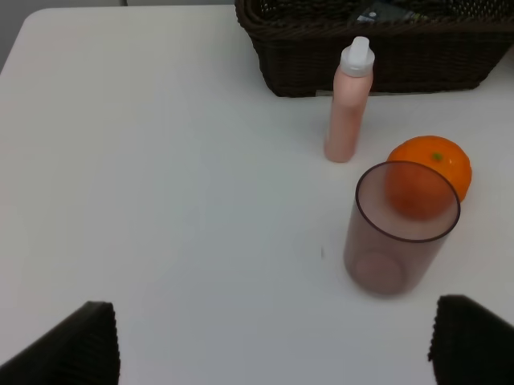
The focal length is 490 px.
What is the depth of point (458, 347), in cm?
10.5
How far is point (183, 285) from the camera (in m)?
0.41
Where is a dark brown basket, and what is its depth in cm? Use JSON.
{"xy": [450, 60], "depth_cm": 49.8}
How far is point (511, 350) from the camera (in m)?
0.09
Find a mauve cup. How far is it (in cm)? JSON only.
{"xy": [399, 227], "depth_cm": 38.6}
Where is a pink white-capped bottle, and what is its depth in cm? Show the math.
Pixel: (351, 101)
Edges: (332, 95), (366, 103)
Apparent size = √((366 − 332)² + (103 − 95)²) = 35 px
Actual size ≈ 3.0 cm
Depth = focal length × actual size ÷ apparent size = 490 × 3.0 ÷ 35 = 42.0 cm
